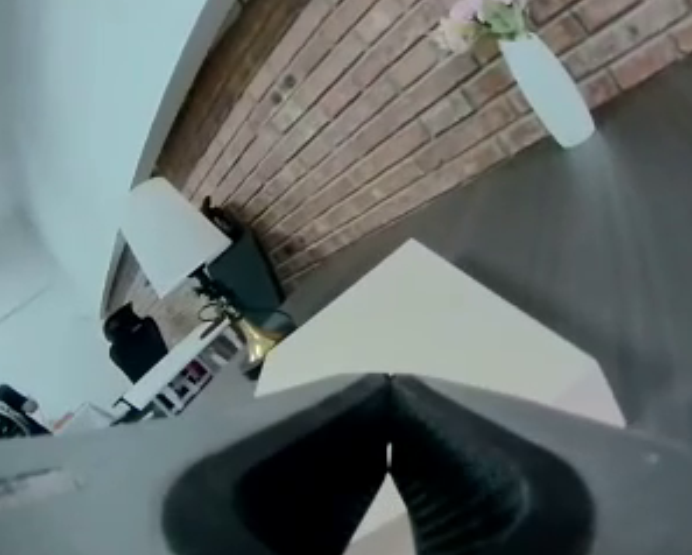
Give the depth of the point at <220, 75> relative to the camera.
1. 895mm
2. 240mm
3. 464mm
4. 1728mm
1
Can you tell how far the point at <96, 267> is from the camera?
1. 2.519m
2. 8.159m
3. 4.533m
1
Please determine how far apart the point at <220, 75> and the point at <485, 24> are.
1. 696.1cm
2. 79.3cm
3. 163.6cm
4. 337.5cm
2
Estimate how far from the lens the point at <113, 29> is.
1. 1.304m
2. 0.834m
2
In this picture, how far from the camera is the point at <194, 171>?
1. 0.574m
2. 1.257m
2
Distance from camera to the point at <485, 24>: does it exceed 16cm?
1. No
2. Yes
2
